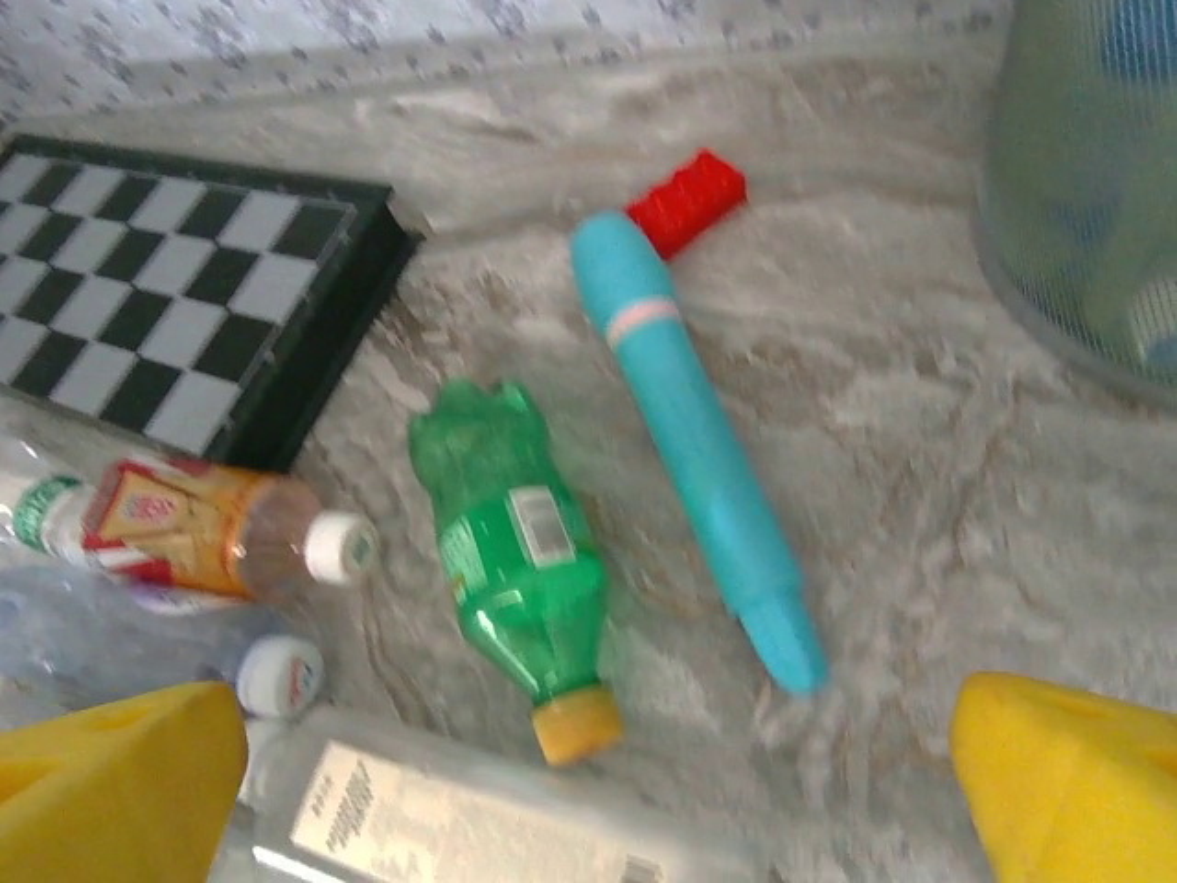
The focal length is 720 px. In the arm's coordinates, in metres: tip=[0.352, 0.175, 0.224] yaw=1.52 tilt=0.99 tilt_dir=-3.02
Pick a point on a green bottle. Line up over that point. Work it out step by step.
Green bottle: pixel (521, 561)
Where the gripper would land: (737, 803)
Error right in the image ≈ -0.063 m
Error up in the image ≈ 0.078 m
Image right, in the arm's axes = (cos(yaw), sin(yaw)) = (cos(1.52), sin(1.52)) = (0.051, 0.999)
Image up, in the arm's axes = (-sin(yaw), cos(yaw)) = (-0.999, 0.051)
Move = error right · image right + error up · image up = -0.063 · (0.051, 0.999) + 0.078 · (-0.999, 0.051) = (-0.081, -0.059) m
Target = tip + move = (0.352, 0.175) + (-0.081, -0.059) = (0.271, 0.116) m
Distance to move = √((-0.081)² + (-0.059)²) = 0.100 m
Lined up to begin with (within 0.02 m)? 0.100 ≥ 0.02, so no
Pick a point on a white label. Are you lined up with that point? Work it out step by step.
White label: pixel (537, 510)
Where the gripper would land: (737, 803)
Error right in the image ≈ -0.059 m
Error up in the image ≈ 0.099 m
Image right, in the arm's axes = (cos(yaw), sin(yaw)) = (cos(1.52), sin(1.52)) = (0.051, 0.999)
Image up, in the arm's axes = (-sin(yaw), cos(yaw)) = (-0.999, 0.051)
Move = error right · image right + error up · image up = -0.059 · (0.051, 0.999) + 0.099 · (-0.999, 0.051) = (-0.102, -0.054) m
Target = tip + move = (0.352, 0.175) + (-0.102, -0.054) = (0.250, 0.121) m
Distance to move = √((-0.102)² + (-0.054)²) = 0.115 m
Lined up (within 0.02 m)? 0.115 ≥ 0.02, so no
